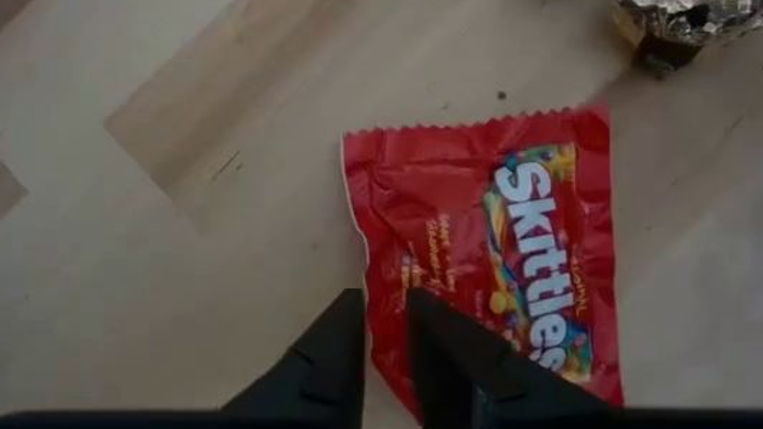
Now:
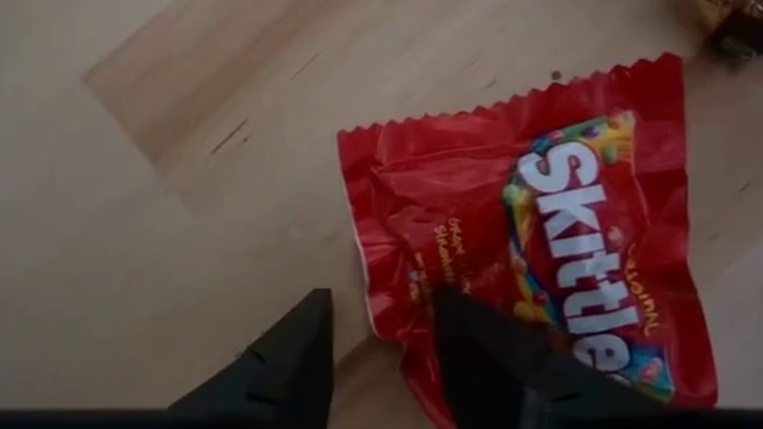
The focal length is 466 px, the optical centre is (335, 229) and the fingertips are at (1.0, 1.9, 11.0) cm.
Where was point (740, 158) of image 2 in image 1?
[669, 156]
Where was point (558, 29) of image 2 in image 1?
[505, 56]
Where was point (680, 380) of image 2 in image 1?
[596, 350]
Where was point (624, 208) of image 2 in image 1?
[569, 217]
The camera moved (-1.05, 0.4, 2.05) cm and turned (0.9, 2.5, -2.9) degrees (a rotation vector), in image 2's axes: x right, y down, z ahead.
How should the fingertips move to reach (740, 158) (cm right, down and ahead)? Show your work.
In image 1: (669, 156)
Lens distortion: small
With the camera's turn undone = (669, 156) rotated by (-0.9, -2.5, 2.9) degrees = (641, 181)
Disparity in x = 641 − 740 = -99 px
Pixels from centre = 641 − 335 = 306 px
Depth = (focal length × move right − pixels from centre × move ahead) / disparity = (466 × (-1.05) − 306 × 2.05) / (-99) = (-489.3 − 627.3) / (-99) = -1116.6 / (-99) = 11.3 cm
Right of the camera ≈ 10.0 cm
Down from the camera ≈ -1.7 cm
From the fingertips = (right, down, depth) − fingertips = (10.0, -1.7, 11.3) − (1.0, 1.9, 11.0) = (9.0, -3.6, 0.3) cm
Would closing now pinch that exact spot? no
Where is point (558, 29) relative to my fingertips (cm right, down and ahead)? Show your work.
In image 1: (505, 56)
Lens distortion: small
With the camera's turn undone = (505, 56) rotated by (-0.9, -2.5, 2.9) degrees = (490, 75)
Disparity in x = 490 − 558 = -68 px
Pixels from centre = 490 − 335 = 155 px
Depth = (focal length × move right − pixels from centre × move ahead) / disparity = (466 × (-1.05) − 155 × 2.05) / (-68) = (-489.3 − 317.75) / (-68) = -807.05 / (-68) = 11.9 cm
Right of the camera = (x − centre x) × depth / focal length = (558 − 335) × 11.9 / 466 = 5.7 cm
Down from the camera = (y − centre y) × depth / focal length = (29 − 229) × 11.9 / 466 = -5.1 cm
From the fingertips = (right, down, depth) − fingertips = (5.7, -5.1, 11.9) − (1.0, 1.9, 11.0) = (4.7, -7.0, 0.9) cm
Would closing now pinch that exact spot? no
